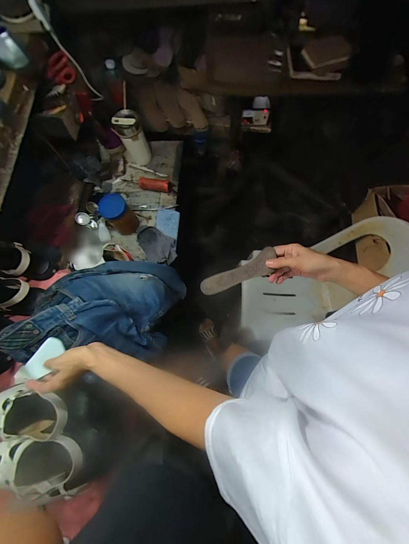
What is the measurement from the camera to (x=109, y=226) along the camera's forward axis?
2.731ft

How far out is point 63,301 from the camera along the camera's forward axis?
23.63 inches

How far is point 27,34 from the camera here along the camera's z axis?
0.678 meters

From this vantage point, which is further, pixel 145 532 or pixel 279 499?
pixel 145 532

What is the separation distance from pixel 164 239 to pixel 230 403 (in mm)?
591

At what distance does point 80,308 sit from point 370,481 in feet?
1.903

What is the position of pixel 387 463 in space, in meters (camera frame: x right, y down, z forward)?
(0.071, 0.074, 0.088)

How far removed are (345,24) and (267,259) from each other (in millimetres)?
797

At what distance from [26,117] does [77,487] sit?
887 mm

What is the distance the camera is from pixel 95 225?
0.838m

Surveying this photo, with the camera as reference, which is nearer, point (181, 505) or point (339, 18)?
point (181, 505)

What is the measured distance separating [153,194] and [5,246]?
0.463m

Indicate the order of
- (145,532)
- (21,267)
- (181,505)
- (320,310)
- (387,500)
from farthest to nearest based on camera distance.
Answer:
1. (320,310)
2. (21,267)
3. (181,505)
4. (145,532)
5. (387,500)

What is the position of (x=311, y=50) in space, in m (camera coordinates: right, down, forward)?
(0.317, -0.647, 0.716)

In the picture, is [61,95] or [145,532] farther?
[61,95]

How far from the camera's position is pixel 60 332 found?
0.549m

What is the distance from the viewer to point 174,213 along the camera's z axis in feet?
2.712

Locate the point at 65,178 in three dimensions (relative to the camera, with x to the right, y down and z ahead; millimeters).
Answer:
(-492, -330, 886)

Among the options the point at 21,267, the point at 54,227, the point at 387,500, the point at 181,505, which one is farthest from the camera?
the point at 54,227

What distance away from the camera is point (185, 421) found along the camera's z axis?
11.73 inches

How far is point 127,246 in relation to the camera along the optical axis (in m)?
0.823

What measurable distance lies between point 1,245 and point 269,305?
88.1cm

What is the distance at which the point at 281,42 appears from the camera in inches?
33.49
